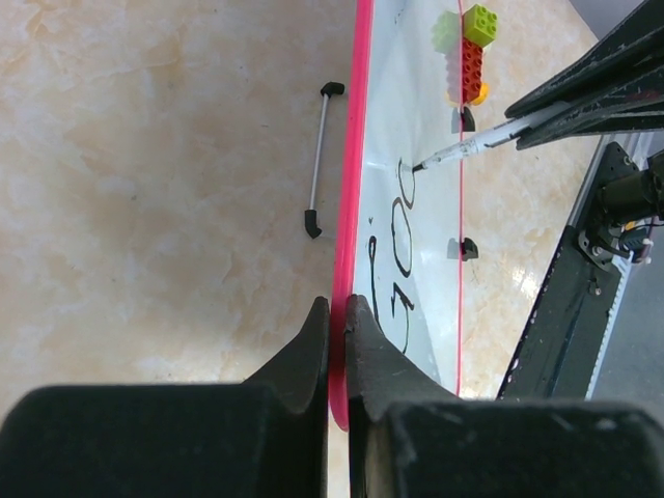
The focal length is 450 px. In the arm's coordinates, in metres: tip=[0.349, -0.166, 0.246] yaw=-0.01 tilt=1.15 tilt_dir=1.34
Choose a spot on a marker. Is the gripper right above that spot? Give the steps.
Marker: pixel (503, 134)
Going straight down, the gripper lands at: (215, 334)
Gap right in the picture ≈ 0.098 m
Gap up in the picture ≈ 0.093 m
Picture right, in the arm's axes = (cos(yaw), sin(yaw)) = (cos(-0.01), sin(-0.01)) = (1.000, -0.010)
Picture up, in the arm's axes = (-sin(yaw), cos(yaw)) = (0.010, 1.000)
Move = gap right × picture right + gap up × picture up = 0.098 × (1.000, -0.010) + 0.093 × (0.010, 1.000) = (0.099, 0.092) m
New position = tip + move = (0.349, -0.166) + (0.099, 0.092) = (0.448, -0.074) m
Distance to move = √(0.099² + 0.092²) = 0.135 m
Lined up (within 0.02 m)? 0.135 ≥ 0.02, so no
